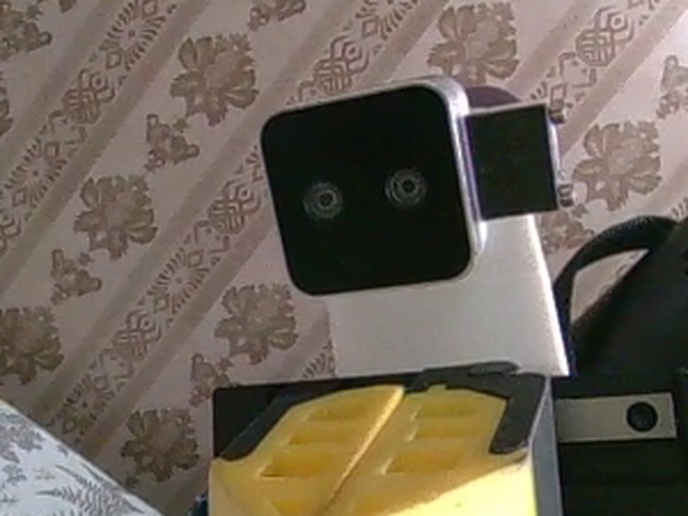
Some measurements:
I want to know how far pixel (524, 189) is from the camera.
19.1 cm, roughly.
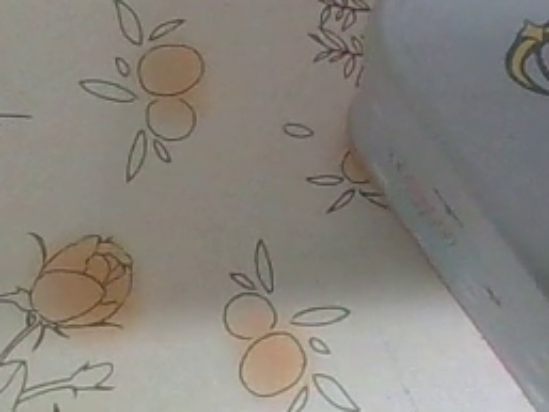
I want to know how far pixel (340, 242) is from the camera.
16.7 cm, roughly.
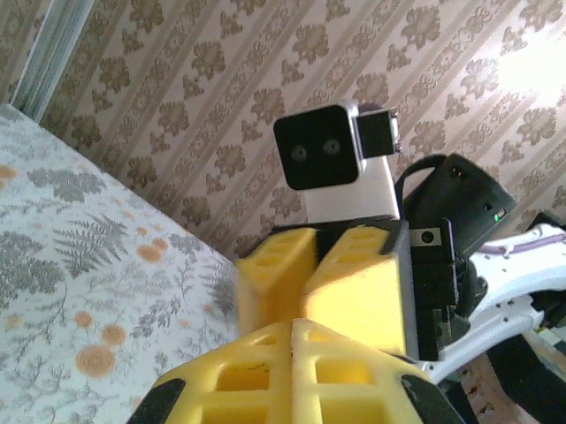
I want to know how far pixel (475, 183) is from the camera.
22.8 cm, roughly.
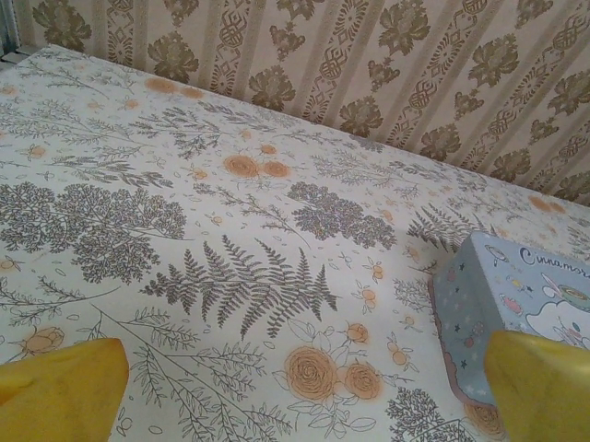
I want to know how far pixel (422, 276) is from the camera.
37.3 cm, roughly.
